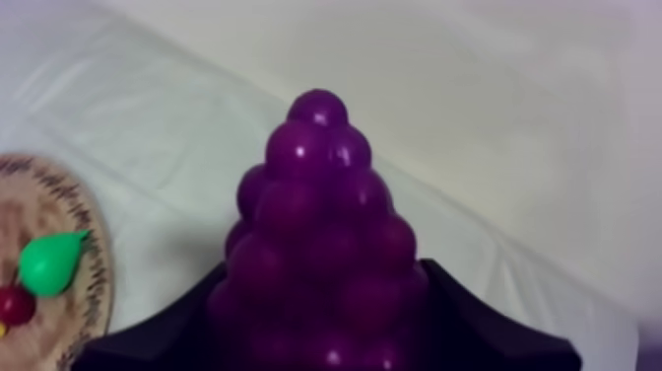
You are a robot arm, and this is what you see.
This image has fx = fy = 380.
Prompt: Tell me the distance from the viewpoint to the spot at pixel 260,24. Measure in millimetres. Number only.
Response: 436

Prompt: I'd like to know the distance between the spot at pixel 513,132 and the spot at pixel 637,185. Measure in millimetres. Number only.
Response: 191

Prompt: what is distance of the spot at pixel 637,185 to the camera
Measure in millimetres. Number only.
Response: 384

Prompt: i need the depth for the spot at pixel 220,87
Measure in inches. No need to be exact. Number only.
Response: 19

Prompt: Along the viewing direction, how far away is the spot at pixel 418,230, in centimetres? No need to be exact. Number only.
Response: 49

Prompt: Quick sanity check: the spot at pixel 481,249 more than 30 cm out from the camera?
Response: Yes.

